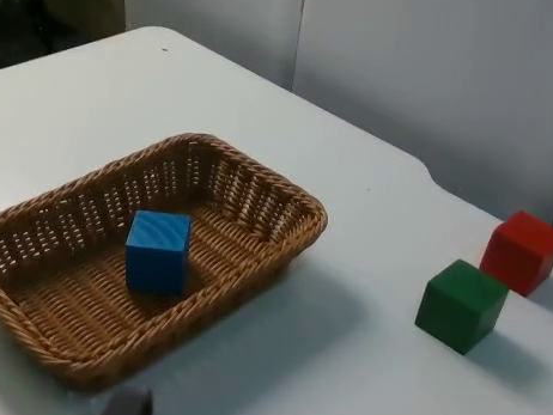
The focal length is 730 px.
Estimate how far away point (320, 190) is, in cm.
79.9
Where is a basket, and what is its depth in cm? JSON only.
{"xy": [42, 261], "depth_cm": 67.0}
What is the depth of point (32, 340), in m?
0.524
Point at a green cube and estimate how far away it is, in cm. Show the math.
Pixel: (462, 303)
Edges: (440, 339), (481, 272)
Apparent size = √((481 − 440)² + (339 − 272)²) = 79 px
True size ≈ 6.7 cm
Depth = focal length × true size / apparent size = 730 × 6.7 / 79 = 61.9 cm
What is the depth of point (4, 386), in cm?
57.4
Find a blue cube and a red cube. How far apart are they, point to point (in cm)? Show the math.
Blue cube: at (159, 235), depth ≈ 62.4 cm
Red cube: at (523, 249), depth ≈ 66.1 cm
Offset across the image ≈ 32.6 cm
Depth offset = 66.1 − 62.4 = 3.7 cm
Distance = √(offset across the image² + depth offset²) = √(32.6² + 3.7²) = 32.8 cm
